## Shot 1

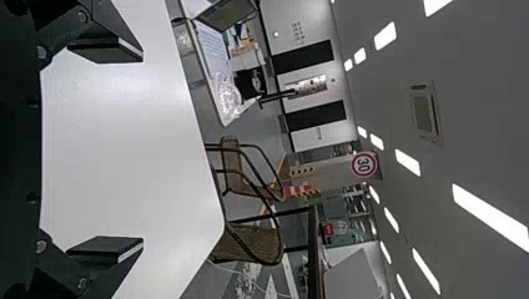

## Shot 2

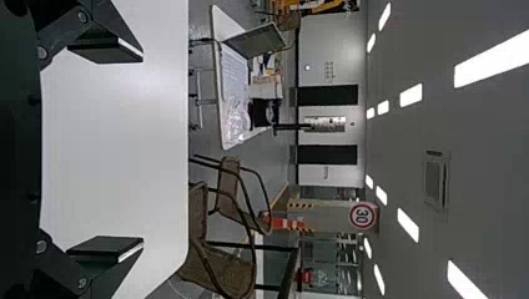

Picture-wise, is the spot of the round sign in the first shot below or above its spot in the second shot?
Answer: above
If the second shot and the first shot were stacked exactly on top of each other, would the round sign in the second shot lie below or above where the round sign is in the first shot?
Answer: below
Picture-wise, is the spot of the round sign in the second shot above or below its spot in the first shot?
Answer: below
